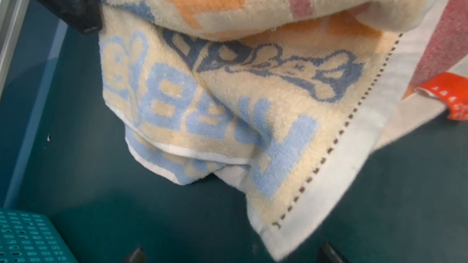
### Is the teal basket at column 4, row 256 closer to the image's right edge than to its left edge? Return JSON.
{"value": "no"}

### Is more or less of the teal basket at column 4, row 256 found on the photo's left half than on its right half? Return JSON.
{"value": "more"}

